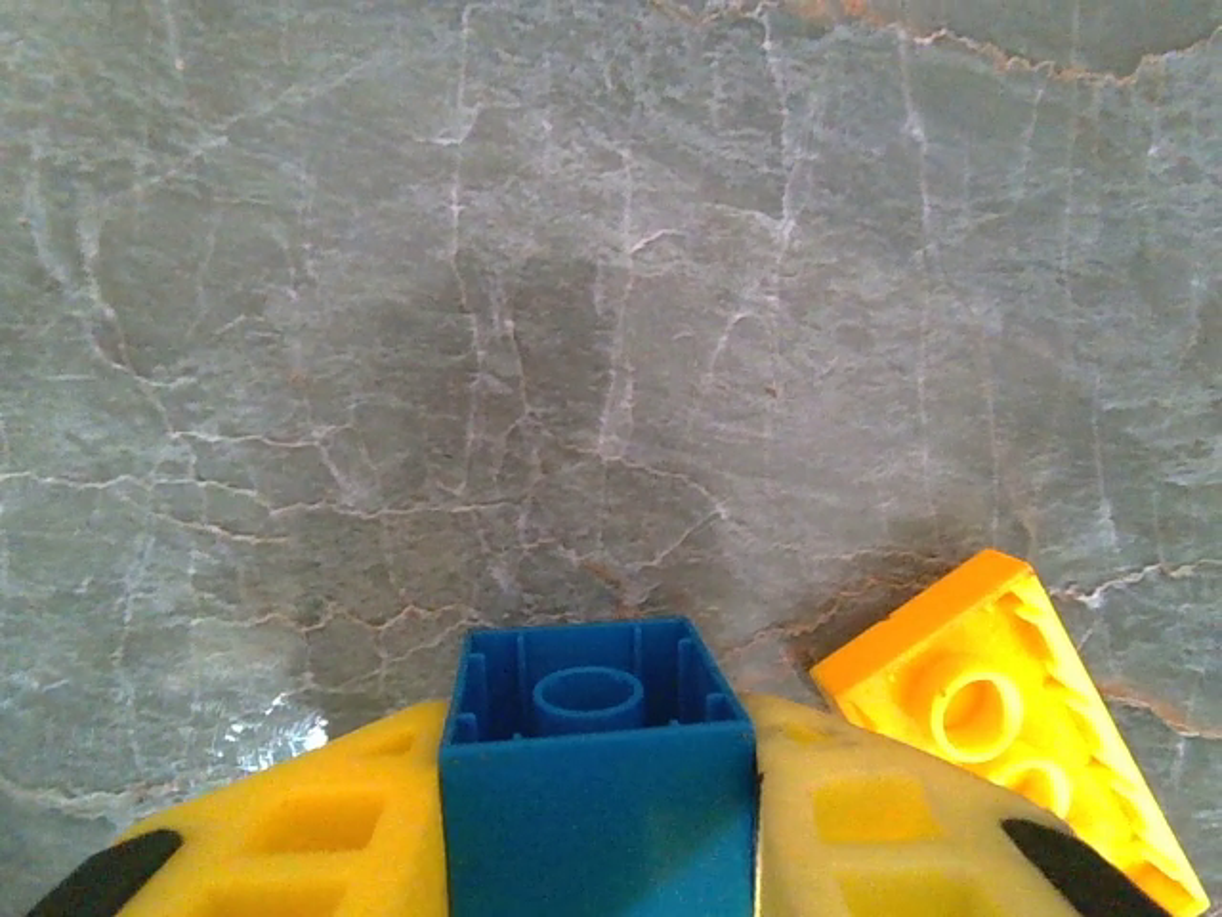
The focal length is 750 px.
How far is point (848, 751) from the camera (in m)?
0.07
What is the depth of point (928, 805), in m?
0.07
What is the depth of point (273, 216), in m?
0.09
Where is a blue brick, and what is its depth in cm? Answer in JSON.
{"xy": [600, 740], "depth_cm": 7.5}
